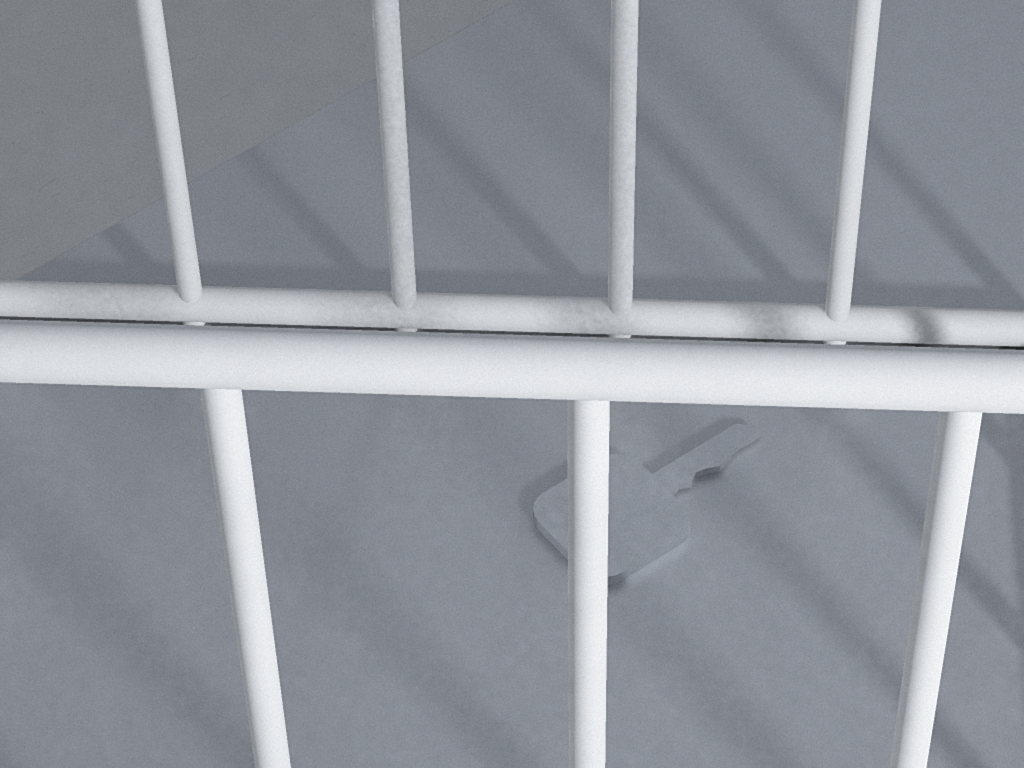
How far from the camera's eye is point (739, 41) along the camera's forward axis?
0.71 metres

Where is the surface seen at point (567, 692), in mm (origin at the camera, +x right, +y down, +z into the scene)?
(11, 62, 585)

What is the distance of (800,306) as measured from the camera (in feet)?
2.10

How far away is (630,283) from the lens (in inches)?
25.00

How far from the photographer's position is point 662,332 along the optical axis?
643 mm

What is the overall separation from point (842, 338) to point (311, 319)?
0.12 meters

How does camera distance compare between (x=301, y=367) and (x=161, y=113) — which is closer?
(x=301, y=367)

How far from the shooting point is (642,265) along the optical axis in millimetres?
663

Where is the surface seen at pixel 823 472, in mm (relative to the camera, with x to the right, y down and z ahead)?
(66, 19, 622)

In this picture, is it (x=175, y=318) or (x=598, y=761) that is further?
(x=175, y=318)

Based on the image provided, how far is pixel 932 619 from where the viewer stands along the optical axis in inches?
15.81

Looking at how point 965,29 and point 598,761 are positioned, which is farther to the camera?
point 965,29

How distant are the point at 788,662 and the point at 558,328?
98 millimetres

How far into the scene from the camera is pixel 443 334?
370mm

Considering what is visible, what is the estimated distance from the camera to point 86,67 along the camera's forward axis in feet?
6.20

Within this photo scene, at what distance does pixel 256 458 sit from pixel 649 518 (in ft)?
0.28

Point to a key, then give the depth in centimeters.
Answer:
(643,503), 61.3 centimeters

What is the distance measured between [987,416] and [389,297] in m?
0.13
